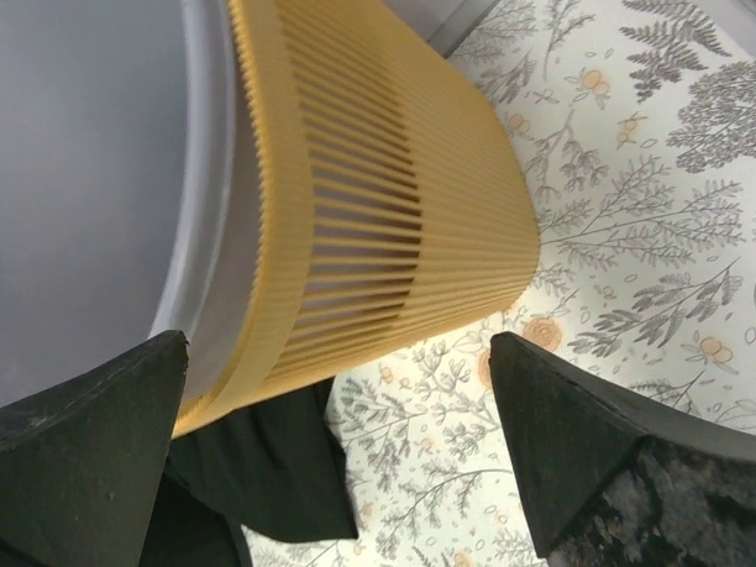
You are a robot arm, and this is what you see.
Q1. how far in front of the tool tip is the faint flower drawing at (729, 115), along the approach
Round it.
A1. approximately 8in

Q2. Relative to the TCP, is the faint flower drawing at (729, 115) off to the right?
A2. yes

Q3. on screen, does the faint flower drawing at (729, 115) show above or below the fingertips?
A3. above

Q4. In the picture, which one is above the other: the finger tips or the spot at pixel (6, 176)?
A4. the spot at pixel (6, 176)

